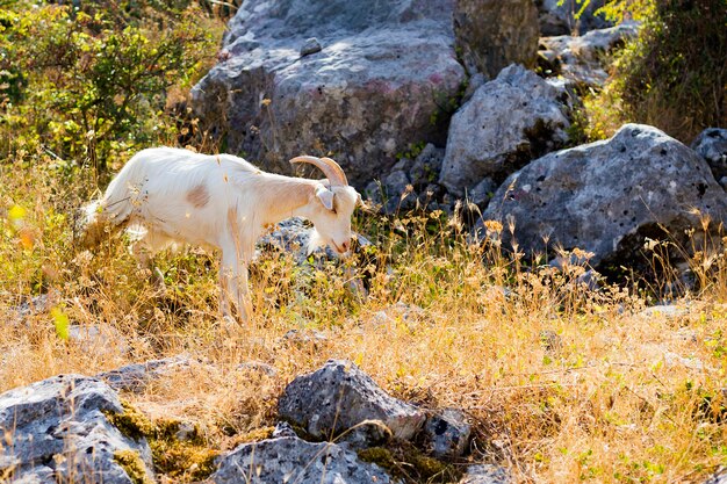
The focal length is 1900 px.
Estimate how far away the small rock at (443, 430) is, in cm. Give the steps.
Edge pixels: (447, 408), (447, 457)
Real size ≈ 21.5 cm
Apparent size = 457 - 408 = 49 px
Depth = focal length * real size / apparent size = 1900 * 21.5 / 49 = 833.7 cm
